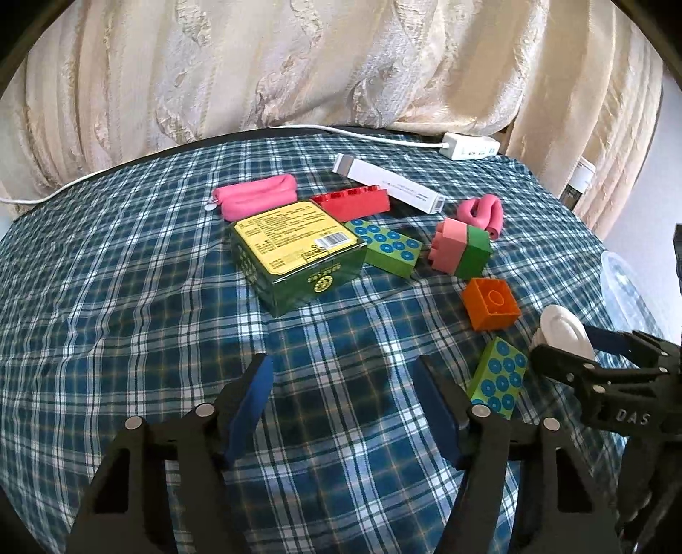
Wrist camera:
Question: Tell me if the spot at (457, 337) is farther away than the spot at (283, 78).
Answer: No

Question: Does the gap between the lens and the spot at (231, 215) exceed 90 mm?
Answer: Yes

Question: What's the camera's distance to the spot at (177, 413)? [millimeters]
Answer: 106

